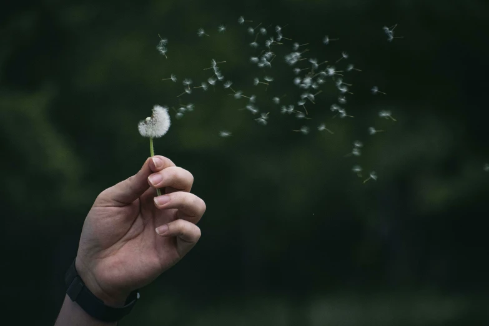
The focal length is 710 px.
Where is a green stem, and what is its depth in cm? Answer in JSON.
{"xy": [152, 155], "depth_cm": 68.0}
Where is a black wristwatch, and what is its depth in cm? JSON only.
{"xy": [93, 300], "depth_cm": 73.0}
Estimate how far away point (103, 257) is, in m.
0.732
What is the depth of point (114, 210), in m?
0.723
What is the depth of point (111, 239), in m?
0.731
